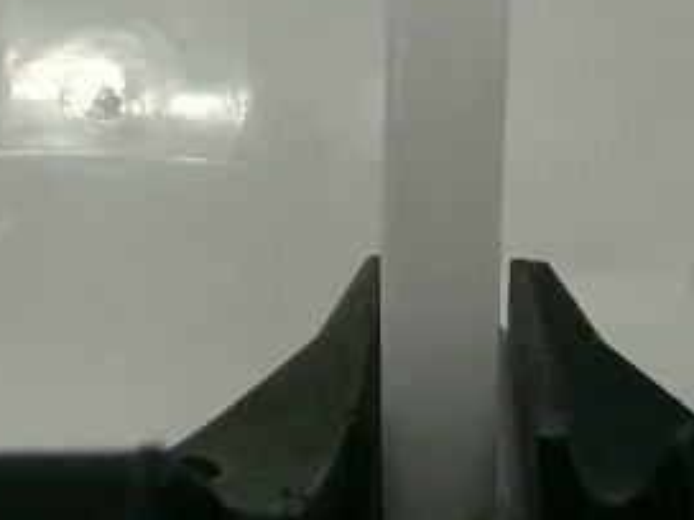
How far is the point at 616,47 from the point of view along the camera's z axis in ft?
0.895

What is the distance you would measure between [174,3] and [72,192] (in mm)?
57

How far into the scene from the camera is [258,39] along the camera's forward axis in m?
0.270

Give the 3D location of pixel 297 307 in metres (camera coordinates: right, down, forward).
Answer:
(-0.013, 0.012, 0.283)

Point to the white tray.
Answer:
(452, 19)

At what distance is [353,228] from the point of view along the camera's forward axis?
277 mm

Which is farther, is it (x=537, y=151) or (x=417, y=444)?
(x=537, y=151)

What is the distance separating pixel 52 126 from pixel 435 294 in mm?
202

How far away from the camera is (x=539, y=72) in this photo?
0.895ft

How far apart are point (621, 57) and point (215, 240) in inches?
4.85

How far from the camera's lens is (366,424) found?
8.8 cm

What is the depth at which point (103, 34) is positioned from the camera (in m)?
0.269

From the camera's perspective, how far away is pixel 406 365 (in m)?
0.095

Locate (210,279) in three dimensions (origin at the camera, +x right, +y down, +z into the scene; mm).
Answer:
(-36, 5, 281)

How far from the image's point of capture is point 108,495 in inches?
1.42

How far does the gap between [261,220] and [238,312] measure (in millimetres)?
26

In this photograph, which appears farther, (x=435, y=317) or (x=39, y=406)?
(x=39, y=406)

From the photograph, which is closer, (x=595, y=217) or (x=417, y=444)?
(x=417, y=444)
